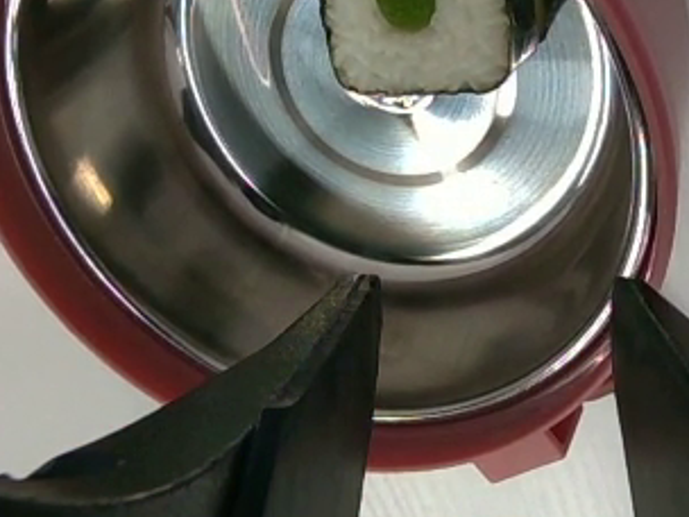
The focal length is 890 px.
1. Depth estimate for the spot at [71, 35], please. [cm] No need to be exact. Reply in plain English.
Close to 20 cm.
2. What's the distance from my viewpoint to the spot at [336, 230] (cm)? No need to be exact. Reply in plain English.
I'd say 24 cm.
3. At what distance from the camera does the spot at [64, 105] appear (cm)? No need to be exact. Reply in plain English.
Around 20 cm.
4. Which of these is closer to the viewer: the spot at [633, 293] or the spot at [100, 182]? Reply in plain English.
The spot at [633, 293].
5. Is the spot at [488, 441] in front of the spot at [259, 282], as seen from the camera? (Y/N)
Y
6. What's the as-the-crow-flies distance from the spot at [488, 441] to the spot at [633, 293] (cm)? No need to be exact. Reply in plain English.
Looks like 7 cm.
